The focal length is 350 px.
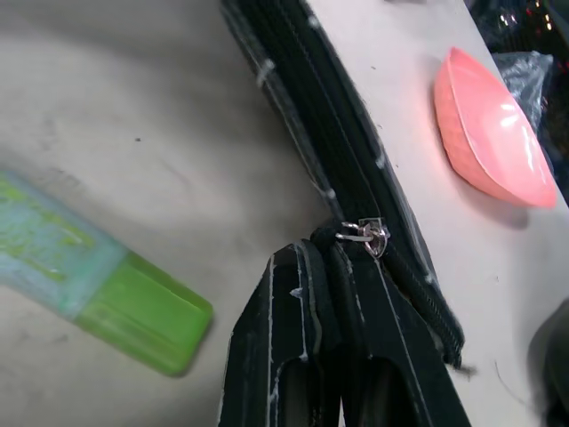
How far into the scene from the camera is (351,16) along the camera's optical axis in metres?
0.286

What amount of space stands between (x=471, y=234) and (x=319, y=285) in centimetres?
23.5

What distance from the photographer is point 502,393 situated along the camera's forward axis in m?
0.211

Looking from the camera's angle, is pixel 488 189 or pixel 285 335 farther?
pixel 488 189

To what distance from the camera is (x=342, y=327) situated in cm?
6.4

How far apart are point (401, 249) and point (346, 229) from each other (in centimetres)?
1.8

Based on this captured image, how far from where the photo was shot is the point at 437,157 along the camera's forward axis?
0.918 ft

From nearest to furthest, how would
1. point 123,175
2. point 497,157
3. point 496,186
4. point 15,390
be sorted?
point 15,390, point 123,175, point 496,186, point 497,157

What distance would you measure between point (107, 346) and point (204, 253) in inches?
1.79

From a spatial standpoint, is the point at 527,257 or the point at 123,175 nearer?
the point at 123,175

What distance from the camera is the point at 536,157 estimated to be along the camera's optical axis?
0.336m

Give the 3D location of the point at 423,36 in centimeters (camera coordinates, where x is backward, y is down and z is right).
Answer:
(-36.0, -18.4, 14.9)

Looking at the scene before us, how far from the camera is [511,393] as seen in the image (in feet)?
0.708

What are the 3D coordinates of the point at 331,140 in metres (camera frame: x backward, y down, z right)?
(-0.098, -0.020, 0.014)

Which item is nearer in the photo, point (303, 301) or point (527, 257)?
point (303, 301)

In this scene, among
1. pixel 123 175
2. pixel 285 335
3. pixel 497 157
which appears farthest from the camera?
pixel 497 157

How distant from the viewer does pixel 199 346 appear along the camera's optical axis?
0.122 metres

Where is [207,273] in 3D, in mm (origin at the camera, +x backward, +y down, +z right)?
(-133, 23, -27)

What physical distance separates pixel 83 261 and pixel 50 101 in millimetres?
63

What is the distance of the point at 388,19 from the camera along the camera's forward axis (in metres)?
0.324

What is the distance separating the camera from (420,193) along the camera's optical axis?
24.5 centimetres

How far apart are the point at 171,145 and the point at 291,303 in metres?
0.103
